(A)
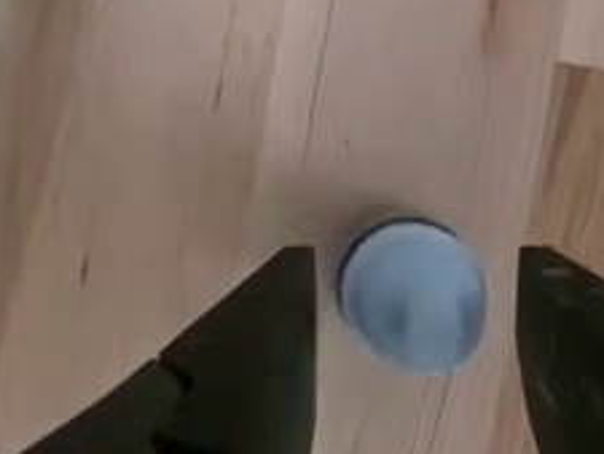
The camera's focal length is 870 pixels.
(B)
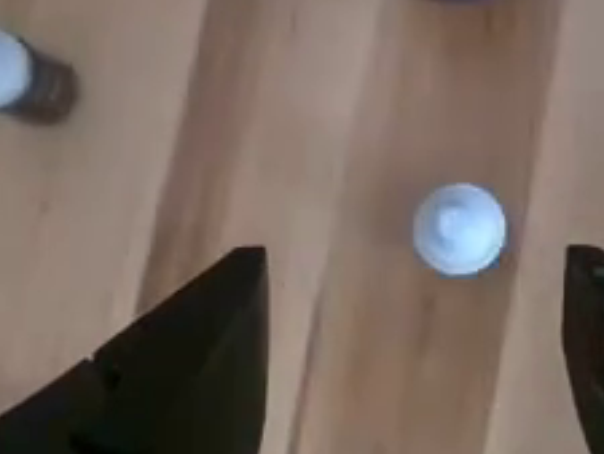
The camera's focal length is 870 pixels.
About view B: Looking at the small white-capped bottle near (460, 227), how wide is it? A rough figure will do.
18 mm.
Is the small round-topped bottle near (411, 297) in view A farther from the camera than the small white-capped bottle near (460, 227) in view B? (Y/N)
N.
